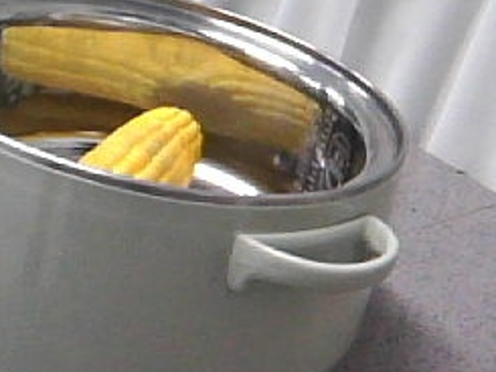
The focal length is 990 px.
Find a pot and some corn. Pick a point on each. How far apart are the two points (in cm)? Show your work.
Pot: at (96, 300), depth ≈ 37.6 cm
Corn: at (146, 71), depth ≈ 54.2 cm
Offset in the image plane ≈ 11.6 cm
Depth offset = 54.2 − 37.6 = 16.6 cm
Distance = √(offset in the image plane² + depth offset²) = √(11.6² + 16.6²) = 20.3 cm
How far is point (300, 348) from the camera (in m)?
0.432
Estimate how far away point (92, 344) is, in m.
0.384
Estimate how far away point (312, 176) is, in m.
0.533
